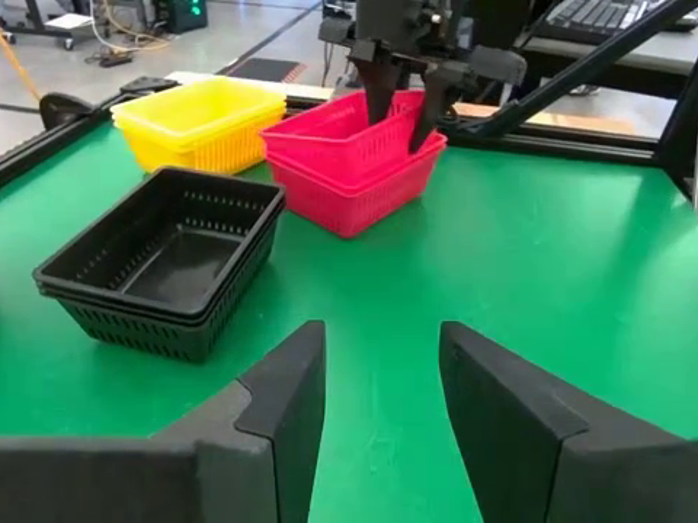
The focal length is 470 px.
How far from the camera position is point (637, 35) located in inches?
20.24

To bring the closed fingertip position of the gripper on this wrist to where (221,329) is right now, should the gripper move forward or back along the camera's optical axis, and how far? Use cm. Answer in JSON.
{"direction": "forward", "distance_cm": 20.9}

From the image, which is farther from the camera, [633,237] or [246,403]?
[633,237]

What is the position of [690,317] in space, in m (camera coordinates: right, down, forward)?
(0.267, 0.044, 0.372)

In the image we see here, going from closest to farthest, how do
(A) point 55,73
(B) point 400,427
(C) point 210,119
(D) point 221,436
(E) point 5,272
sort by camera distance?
(D) point 221,436, (B) point 400,427, (E) point 5,272, (C) point 210,119, (A) point 55,73

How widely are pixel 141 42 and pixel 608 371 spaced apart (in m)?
4.497

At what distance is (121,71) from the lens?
10.975 ft

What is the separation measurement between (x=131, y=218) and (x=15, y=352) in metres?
0.121

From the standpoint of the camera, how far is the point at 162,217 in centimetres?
39.6

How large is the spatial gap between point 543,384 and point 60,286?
0.285m

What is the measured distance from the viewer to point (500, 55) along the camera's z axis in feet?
1.197

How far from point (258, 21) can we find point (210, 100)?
4.725m

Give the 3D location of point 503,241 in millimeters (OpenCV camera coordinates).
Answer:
(144, -18, 443)

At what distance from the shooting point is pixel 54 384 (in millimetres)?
291

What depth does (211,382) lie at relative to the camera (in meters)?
0.299

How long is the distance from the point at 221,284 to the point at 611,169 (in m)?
0.508

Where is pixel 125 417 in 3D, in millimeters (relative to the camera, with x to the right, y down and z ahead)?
(-134, 94, 276)

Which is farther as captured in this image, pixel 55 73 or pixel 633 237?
pixel 55 73

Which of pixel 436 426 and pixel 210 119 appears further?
pixel 210 119

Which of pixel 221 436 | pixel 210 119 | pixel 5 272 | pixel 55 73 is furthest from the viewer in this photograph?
pixel 55 73

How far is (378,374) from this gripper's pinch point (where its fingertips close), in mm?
210

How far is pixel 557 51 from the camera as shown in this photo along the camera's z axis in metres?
0.820

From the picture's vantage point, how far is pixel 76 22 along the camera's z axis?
386.6 cm

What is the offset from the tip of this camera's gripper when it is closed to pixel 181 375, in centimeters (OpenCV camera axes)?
(-11.7, 5.4, 19.3)

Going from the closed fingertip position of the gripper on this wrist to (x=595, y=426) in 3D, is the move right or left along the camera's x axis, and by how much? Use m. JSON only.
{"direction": "right", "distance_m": 0.024}

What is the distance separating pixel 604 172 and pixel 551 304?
0.923 ft

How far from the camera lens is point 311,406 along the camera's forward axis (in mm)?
87
